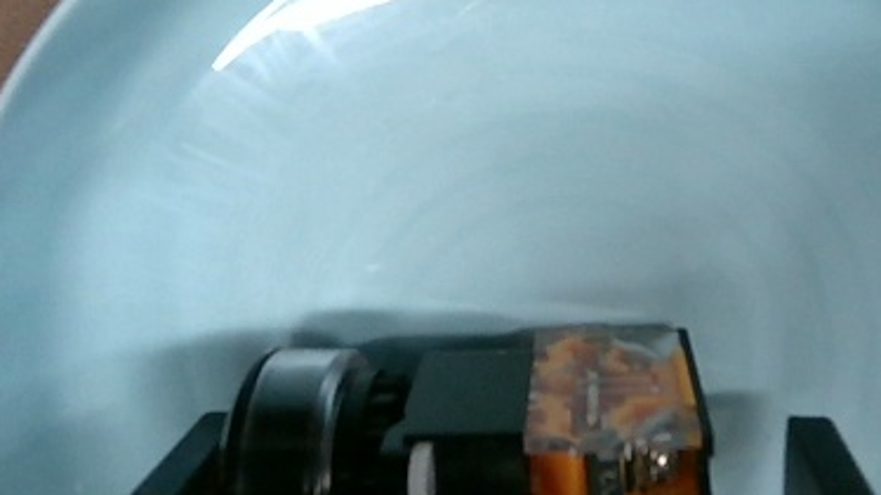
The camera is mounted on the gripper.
gap between jaw tips and the light blue plate at <590, 64> (inches)?
Answer: 3.0 inches
Tell me how far the end effector's fingertips are from the orange switch at <545, 491>. Answer in inches.
Answer: 1.9 inches
